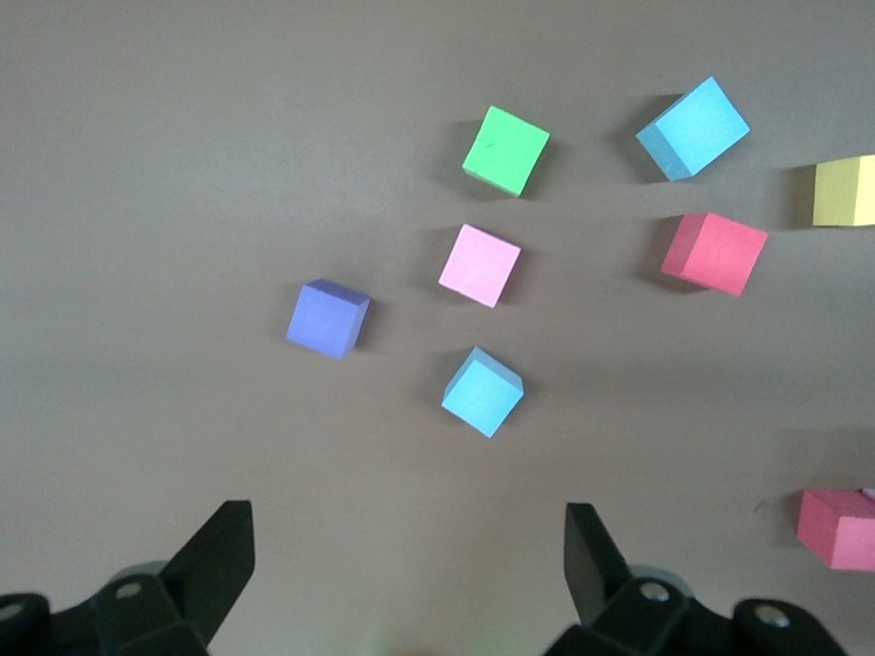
<question>Give me the width of the pink cube near (715, 249), please.
[1] 35.7 centimetres
[2] 16.5 centimetres
[3] 7.6 centimetres</question>
<answer>[3] 7.6 centimetres</answer>
<question>need width of the green cube near (509, 144)
[1] 3.6 centimetres
[2] 5.9 centimetres</question>
<answer>[2] 5.9 centimetres</answer>
<question>What depth would a depth sensor at the camera report for the green cube near (509, 144)?
[1] 48.2 centimetres
[2] 91.7 centimetres
[3] 174.6 centimetres</question>
<answer>[1] 48.2 centimetres</answer>
